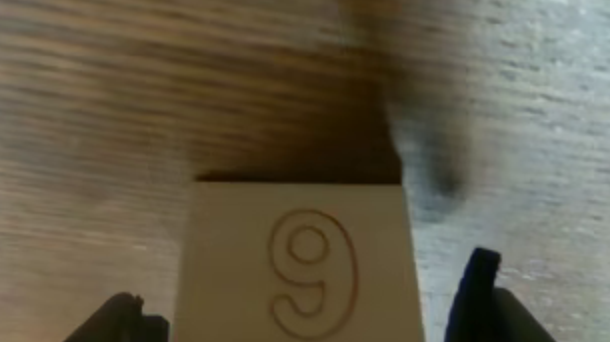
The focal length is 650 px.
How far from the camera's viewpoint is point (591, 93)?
78mm

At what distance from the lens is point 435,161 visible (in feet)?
0.294

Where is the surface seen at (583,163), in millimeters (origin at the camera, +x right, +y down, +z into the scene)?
(38, -1, 90)

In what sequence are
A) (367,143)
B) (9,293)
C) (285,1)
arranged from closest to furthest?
(285,1) < (367,143) < (9,293)

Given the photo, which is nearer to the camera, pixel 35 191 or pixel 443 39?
pixel 443 39

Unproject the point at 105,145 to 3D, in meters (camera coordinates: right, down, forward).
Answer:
(-0.027, -0.004, 0.086)

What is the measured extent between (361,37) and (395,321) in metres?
0.033

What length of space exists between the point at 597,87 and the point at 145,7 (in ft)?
0.174

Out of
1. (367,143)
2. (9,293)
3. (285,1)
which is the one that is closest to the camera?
(285,1)

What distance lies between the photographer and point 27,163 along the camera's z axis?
89 millimetres

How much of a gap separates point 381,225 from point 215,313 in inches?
0.94

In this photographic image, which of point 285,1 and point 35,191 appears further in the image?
point 35,191

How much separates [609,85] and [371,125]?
0.028 metres

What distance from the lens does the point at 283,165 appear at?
0.090 metres

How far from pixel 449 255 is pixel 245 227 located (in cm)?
4.2

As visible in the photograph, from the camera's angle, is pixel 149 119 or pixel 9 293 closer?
pixel 149 119

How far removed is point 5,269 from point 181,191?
44mm

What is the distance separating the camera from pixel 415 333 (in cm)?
7.9

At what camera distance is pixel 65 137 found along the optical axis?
0.278 ft

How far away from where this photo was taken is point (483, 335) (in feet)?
0.260

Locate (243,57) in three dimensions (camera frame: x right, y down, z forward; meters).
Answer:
(-0.007, -0.013, 0.073)

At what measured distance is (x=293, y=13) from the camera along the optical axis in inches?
2.65

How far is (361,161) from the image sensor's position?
0.294 ft
